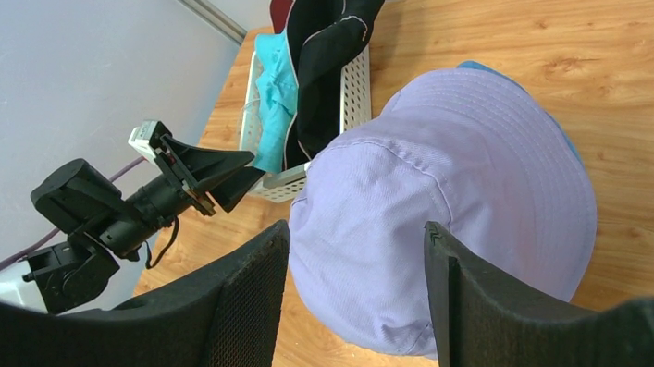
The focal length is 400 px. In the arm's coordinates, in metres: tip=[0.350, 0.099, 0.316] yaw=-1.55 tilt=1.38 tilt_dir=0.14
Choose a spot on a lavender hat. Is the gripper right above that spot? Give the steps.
Lavender hat: pixel (457, 200)
Spot straight below the gripper: (540, 324)
Error right in the picture ≈ 0.012 m (measured in the arm's xy plane; from this camera angle, the point appears left of the landing spot)
Error up in the picture ≈ 0.041 m
Picture right, in the arm's axes = (cos(yaw), sin(yaw)) = (cos(-1.55), sin(-1.55)) = (0.021, -1.000)
Picture up, in the arm's axes = (-sin(yaw), cos(yaw)) = (1.000, 0.021)
Move = error right × picture right + error up × picture up = 0.012 × (0.021, -1.000) + 0.041 × (1.000, 0.021) = (0.041, -0.011) m
Goal = tip + move = (0.350, 0.099) + (0.041, -0.011) = (0.391, 0.088) m
Length of the move = √(0.041² + (-0.011)²) = 0.042 m
Lined up (within 0.02 m)? 0.042 ≥ 0.02, so no
